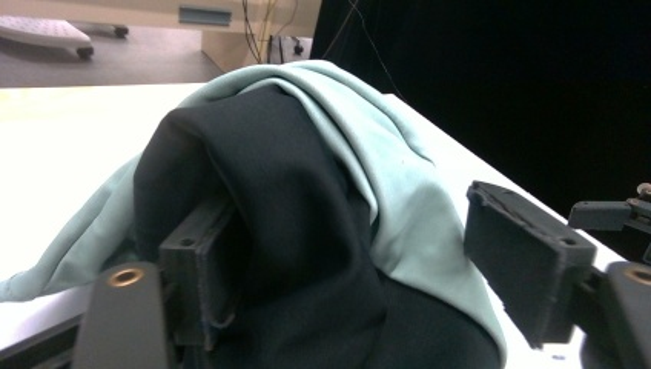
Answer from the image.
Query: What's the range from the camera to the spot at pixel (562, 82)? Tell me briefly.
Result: The distance between the lens and the spot at pixel (562, 82) is 981 mm.
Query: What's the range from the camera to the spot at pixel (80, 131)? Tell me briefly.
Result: The distance between the lens and the spot at pixel (80, 131) is 292 mm.
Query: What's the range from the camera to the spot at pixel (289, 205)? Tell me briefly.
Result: The distance between the lens and the spot at pixel (289, 205) is 81 mm.
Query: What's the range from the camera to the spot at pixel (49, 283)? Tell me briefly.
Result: The distance between the lens and the spot at pixel (49, 283) is 141 mm.
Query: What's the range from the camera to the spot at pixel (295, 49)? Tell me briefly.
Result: The distance between the lens and the spot at pixel (295, 49) is 2263 mm.
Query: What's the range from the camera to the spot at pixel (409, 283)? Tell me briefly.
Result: The distance between the lens and the spot at pixel (409, 283) is 95 mm.
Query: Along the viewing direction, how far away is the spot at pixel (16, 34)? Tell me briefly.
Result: The distance from the camera to the spot at pixel (16, 34) is 1342 mm.
